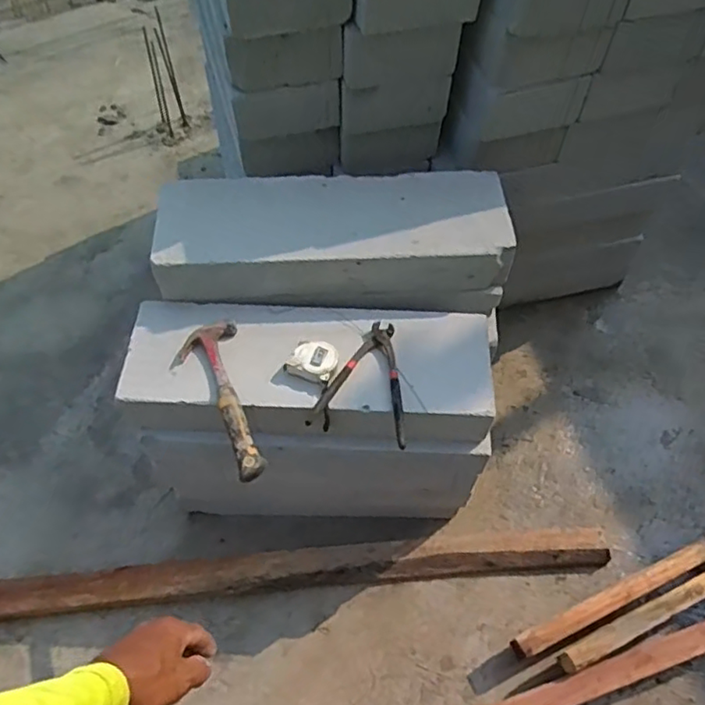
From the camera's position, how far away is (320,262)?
1.02 metres

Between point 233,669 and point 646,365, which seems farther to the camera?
point 646,365

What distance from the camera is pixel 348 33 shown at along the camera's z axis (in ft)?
3.45

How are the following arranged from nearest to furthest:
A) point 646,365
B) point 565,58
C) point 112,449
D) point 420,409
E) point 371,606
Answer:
point 420,409, point 565,58, point 371,606, point 112,449, point 646,365

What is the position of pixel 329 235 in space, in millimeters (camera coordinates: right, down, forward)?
(-42, -212, 1116)

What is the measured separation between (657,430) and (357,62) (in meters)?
1.14

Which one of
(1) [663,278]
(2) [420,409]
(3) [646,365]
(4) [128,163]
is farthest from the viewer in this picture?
(4) [128,163]

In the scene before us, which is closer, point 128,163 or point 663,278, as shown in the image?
point 663,278

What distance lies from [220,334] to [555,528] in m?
0.85

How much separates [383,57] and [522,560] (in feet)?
3.43

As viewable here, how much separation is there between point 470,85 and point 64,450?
1222 mm

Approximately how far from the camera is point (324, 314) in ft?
3.54

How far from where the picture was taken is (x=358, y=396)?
976mm

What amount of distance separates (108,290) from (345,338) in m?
0.99

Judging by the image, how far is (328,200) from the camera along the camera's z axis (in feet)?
3.64

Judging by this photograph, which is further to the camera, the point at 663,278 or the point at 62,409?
the point at 663,278

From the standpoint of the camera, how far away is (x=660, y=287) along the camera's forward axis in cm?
183.4

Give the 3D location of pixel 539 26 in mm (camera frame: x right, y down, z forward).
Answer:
(314, -547, 1033)

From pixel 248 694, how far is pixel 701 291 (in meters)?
1.63

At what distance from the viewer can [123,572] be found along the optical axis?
130.6 cm

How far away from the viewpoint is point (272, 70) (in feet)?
3.48

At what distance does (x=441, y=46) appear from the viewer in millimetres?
1094

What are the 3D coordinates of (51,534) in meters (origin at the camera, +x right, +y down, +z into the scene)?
(-0.686, 0.414, 1.399)
